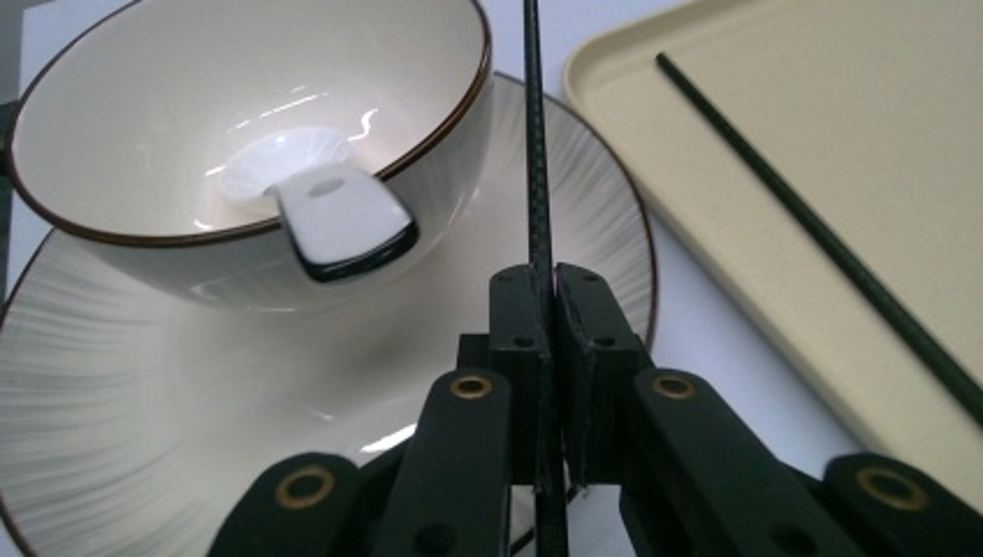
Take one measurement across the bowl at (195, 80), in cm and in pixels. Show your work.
Real span ≈ 10.6 cm
Edge pixels: (10, 155), (483, 155)
Span in pixels = 483 - 10 = 473 px
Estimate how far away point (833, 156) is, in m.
0.185
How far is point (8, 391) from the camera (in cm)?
13.1
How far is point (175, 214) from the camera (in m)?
0.140
